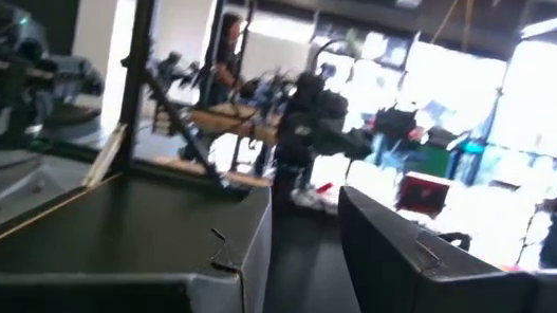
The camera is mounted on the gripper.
From this vantage point, how far off is the surface at (533, 83)?
[a] 9.4m
[b] 5.9m
[c] 3.7m
[d] 2.3m
-> [c] 3.7m
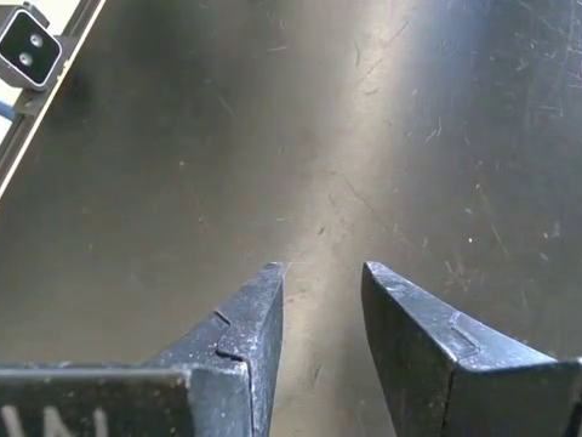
From this vantage point, how far off is the surface at (513, 294)?
[a] 0.2m
[b] 0.4m
-> [a] 0.2m
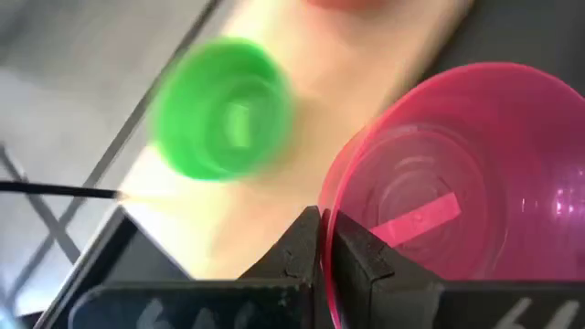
From this vantage point, how far off is the surface at (303, 111)?
[a] 0.1m
[b] 0.3m
-> [b] 0.3m
